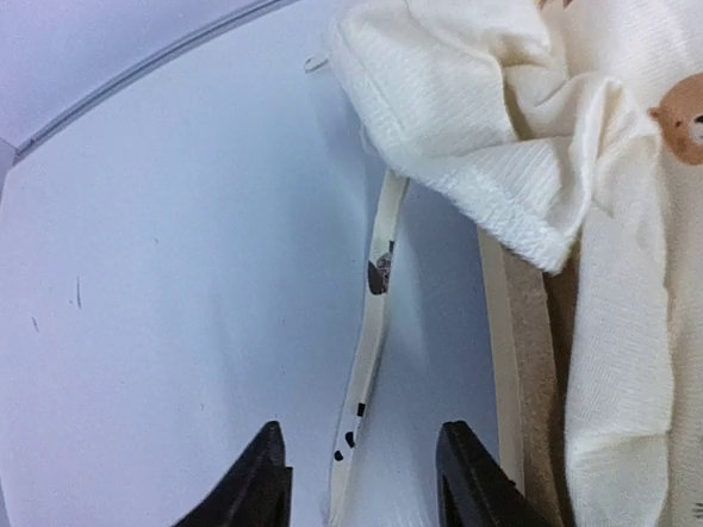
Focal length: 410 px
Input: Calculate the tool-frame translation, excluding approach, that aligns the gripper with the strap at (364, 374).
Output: 0.3 centimeters to the left; 5.4 centimeters down
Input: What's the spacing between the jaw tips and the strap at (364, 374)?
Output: ~9.6 centimeters
